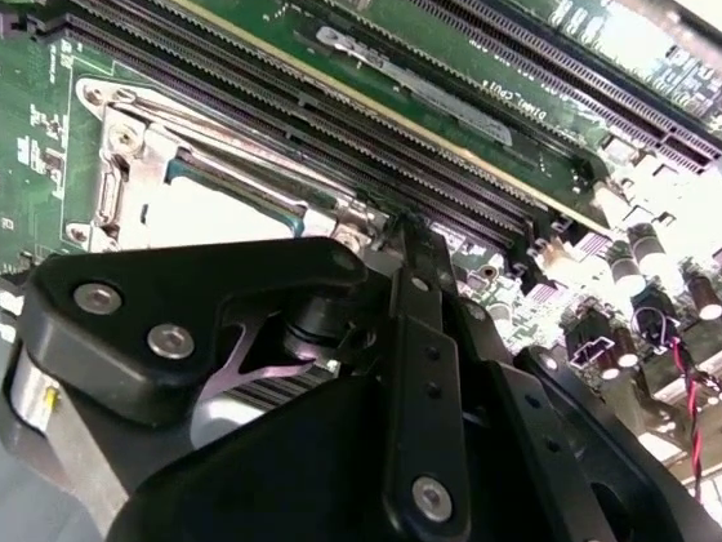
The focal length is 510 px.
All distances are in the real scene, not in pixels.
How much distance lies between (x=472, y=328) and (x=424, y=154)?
5.0 centimetres

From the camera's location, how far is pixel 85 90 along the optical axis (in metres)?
0.145

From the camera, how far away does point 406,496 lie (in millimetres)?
62

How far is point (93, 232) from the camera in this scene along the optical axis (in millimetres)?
174

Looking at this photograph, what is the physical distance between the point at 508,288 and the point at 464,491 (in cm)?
10.7

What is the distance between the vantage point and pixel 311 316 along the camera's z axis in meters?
0.110

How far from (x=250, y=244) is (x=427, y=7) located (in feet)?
0.202

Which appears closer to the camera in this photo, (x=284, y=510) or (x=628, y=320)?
(x=284, y=510)

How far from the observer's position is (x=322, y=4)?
0.119 m

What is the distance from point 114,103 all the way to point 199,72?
28 millimetres

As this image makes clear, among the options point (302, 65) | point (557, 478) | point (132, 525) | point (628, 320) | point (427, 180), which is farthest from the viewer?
point (628, 320)

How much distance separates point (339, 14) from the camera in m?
0.121

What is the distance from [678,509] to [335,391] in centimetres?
6.5

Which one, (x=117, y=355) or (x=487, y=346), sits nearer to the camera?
(x=117, y=355)

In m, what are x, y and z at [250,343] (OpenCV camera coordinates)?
(-0.022, 0.015, 0.104)

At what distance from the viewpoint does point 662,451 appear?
16.1 cm

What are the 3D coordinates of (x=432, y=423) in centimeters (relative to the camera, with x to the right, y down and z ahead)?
(1.1, 2.3, 7.6)

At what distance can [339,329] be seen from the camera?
0.370 ft

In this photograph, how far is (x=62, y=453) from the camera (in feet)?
0.247

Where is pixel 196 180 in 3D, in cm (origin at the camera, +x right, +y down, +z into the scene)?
(-4.8, -2.6, 15.0)

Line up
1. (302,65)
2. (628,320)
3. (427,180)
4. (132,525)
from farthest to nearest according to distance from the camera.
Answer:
(628,320) → (427,180) → (302,65) → (132,525)

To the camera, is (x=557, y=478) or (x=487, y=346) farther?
(x=487, y=346)
